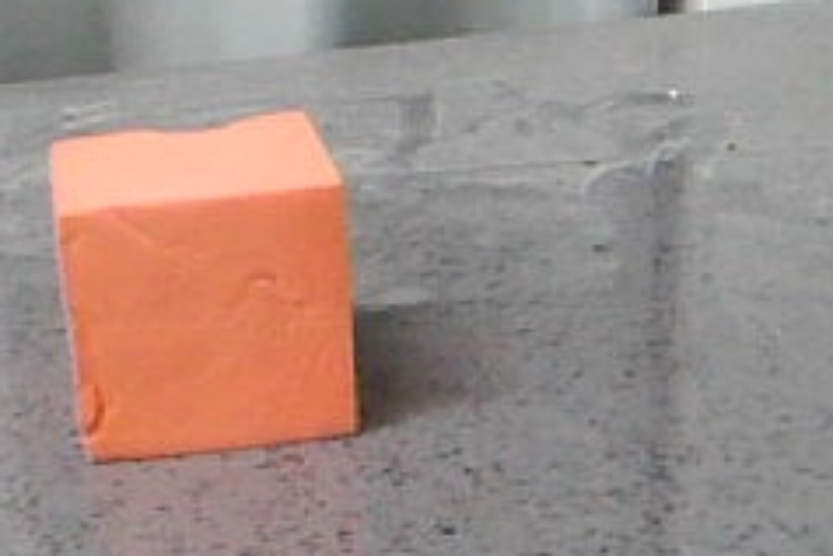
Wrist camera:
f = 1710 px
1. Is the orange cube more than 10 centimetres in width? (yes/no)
No.
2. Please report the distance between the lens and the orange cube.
35.2 centimetres.
